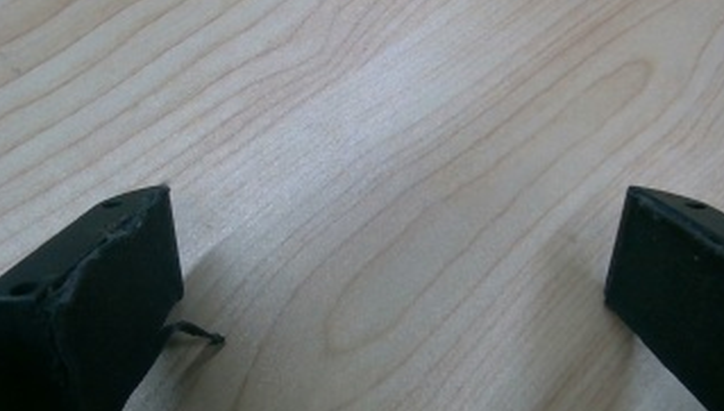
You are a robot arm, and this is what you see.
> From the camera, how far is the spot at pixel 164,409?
88 mm, roughly.
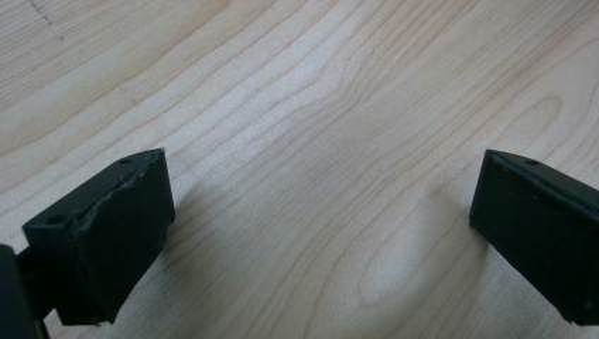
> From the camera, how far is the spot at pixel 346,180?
100 mm, roughly.
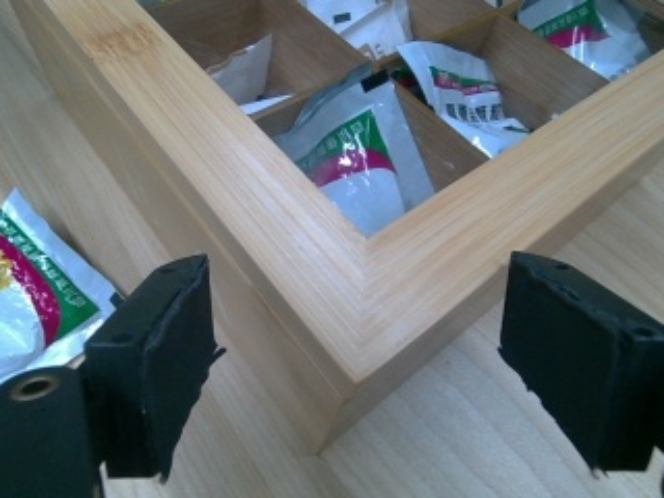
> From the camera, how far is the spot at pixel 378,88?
150 mm, roughly.
